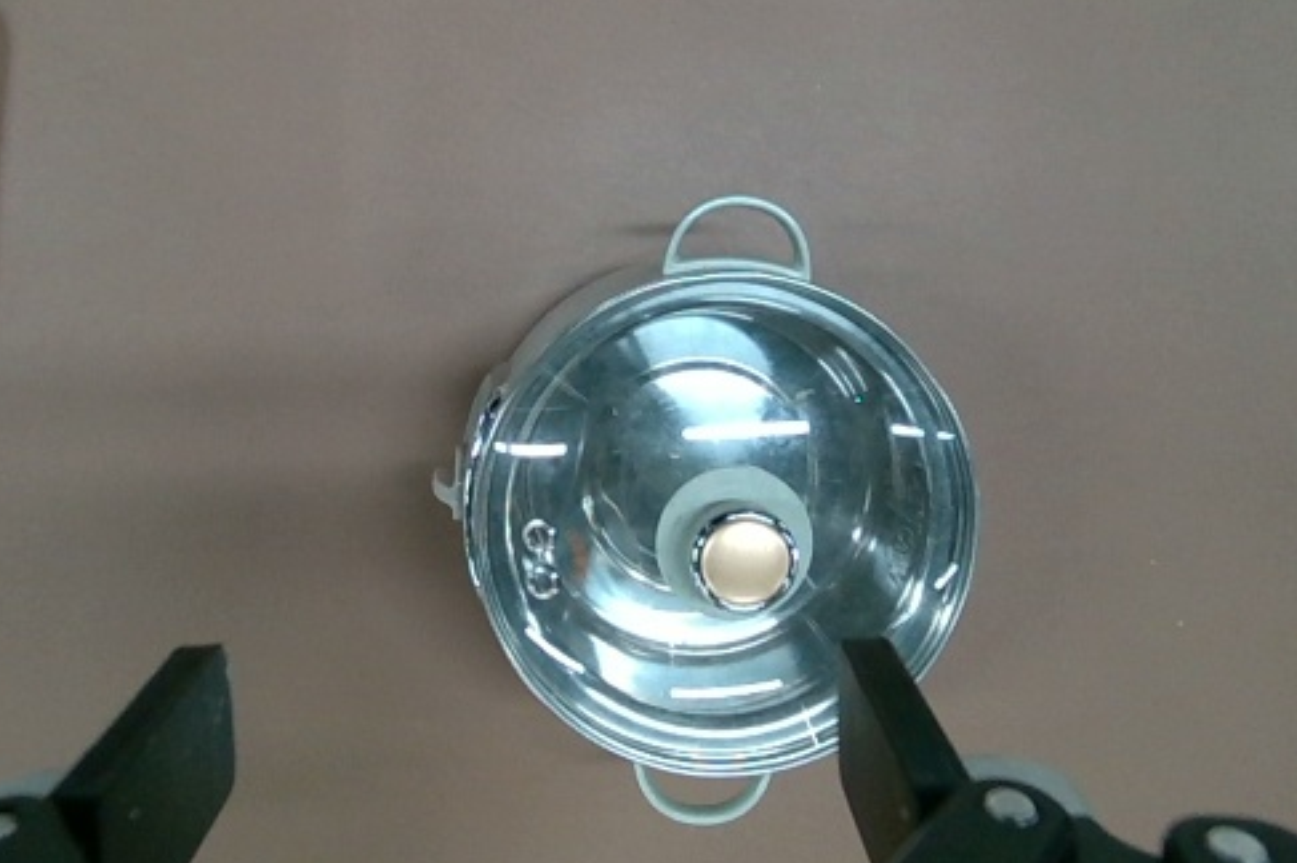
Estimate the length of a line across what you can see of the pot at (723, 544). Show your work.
True size ≈ 23.8 cm
Edges: (522, 675), (905, 348)
Apparent size = sqrt((905 - 522)^2 + (675 - 348)^2) = 504 px
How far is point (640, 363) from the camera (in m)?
0.578
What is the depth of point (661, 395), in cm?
58.7
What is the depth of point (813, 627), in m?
0.554
